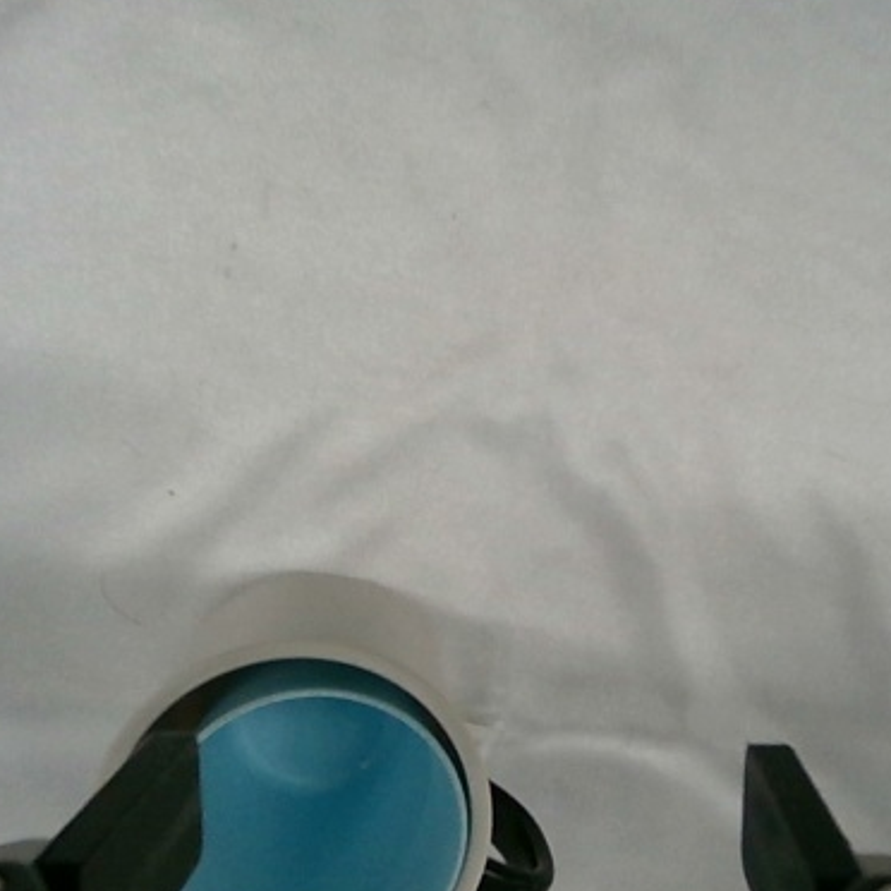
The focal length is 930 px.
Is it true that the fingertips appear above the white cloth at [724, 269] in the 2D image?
No.
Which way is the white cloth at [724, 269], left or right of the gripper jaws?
Right.
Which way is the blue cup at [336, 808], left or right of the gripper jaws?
Left.
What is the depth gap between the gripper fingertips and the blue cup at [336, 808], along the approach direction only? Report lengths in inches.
4.5 inches.
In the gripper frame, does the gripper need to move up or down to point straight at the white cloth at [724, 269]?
Up.
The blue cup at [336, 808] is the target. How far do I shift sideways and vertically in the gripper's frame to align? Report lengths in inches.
Left by 2.0 inches / down by 2.5 inches.
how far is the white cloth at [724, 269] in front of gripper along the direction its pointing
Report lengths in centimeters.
15.8 centimeters.
